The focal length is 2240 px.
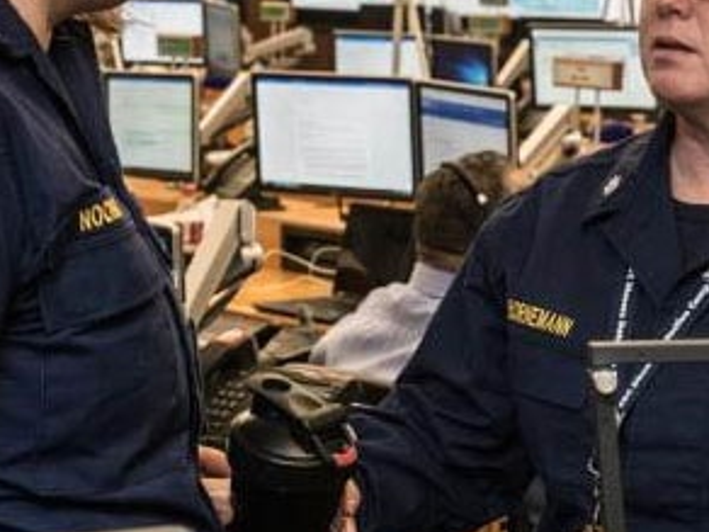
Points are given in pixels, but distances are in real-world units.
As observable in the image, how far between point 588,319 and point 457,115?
392cm

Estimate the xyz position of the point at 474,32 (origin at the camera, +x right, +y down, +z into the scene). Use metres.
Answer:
(0.44, -0.86, 8.22)

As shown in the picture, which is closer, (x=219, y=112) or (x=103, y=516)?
(x=103, y=516)

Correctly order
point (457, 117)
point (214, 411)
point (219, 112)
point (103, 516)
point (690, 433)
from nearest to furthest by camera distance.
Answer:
point (103, 516) → point (690, 433) → point (214, 411) → point (457, 117) → point (219, 112)

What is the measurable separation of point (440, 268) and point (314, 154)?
221 centimetres

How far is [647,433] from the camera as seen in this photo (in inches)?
76.8

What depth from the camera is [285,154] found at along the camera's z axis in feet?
21.1

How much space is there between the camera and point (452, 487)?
7.08 feet

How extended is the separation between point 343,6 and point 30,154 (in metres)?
11.9

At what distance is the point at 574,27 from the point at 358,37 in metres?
0.97

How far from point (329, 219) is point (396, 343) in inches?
91.6

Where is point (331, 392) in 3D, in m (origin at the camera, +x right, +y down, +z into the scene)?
(-0.02, 0.11, 1.98)

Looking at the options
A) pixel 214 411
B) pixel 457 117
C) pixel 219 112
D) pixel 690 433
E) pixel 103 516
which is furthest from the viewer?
pixel 219 112

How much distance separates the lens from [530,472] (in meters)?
2.20

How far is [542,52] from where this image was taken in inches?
316

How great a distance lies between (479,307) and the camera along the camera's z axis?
2.16 meters

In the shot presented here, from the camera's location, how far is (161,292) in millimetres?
1616

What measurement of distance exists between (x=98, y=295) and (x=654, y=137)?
767 mm

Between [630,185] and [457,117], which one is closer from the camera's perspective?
[630,185]

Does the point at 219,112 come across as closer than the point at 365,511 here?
No

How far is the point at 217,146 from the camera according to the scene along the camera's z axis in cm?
760

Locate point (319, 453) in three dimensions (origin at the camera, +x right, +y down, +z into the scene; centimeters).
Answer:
(-3, 15, 180)

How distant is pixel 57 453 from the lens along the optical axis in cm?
152
